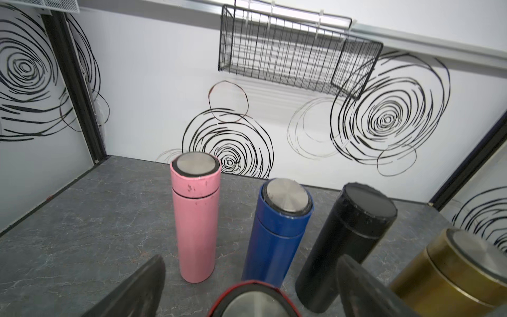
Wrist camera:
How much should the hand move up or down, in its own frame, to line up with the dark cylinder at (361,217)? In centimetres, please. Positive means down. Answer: 5.9
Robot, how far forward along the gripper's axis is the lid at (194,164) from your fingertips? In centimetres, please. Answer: 13.9
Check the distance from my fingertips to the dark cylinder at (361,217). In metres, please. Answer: 0.167
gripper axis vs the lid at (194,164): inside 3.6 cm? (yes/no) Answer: no
